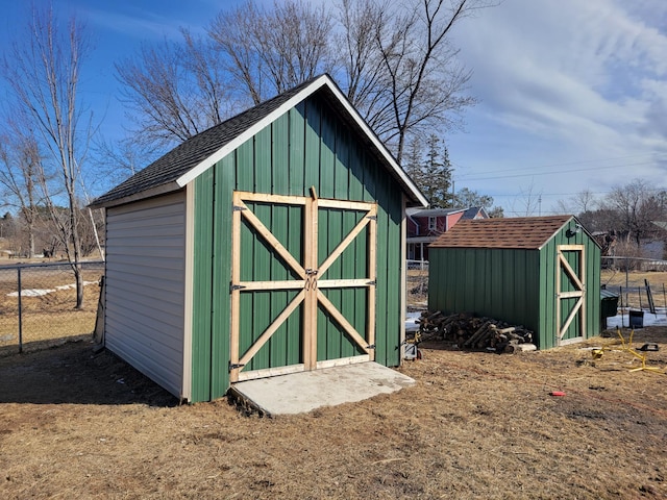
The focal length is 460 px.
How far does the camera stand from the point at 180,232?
569 centimetres

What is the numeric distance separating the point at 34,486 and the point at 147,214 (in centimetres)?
388

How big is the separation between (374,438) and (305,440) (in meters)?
0.70

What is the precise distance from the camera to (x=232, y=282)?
591cm

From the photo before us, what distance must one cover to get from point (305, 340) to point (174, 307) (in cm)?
186

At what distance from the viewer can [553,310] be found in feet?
33.3

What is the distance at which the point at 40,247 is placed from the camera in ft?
151

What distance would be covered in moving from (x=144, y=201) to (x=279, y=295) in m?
2.46

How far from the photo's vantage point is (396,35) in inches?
857

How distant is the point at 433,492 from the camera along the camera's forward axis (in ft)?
11.8

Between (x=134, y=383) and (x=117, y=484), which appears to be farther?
(x=134, y=383)

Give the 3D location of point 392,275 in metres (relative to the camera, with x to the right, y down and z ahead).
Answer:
(0.97, 0.42, 7.59)

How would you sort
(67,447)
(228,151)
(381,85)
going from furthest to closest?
(381,85) > (228,151) > (67,447)

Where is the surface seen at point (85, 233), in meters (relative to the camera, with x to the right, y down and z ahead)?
(-11.21, -0.73, 20.95)

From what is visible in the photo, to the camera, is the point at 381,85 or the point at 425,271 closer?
the point at 381,85

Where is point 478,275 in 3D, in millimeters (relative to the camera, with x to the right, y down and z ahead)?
(3431, 603, 10914)

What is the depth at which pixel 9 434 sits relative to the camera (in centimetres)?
469

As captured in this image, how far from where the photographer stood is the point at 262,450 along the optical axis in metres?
4.32

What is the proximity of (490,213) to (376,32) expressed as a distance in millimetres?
40160

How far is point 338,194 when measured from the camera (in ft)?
22.7

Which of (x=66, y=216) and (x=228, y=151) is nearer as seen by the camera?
(x=228, y=151)

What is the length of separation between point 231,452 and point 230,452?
0.01 m

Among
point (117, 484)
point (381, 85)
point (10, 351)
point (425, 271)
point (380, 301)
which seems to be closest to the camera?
point (117, 484)
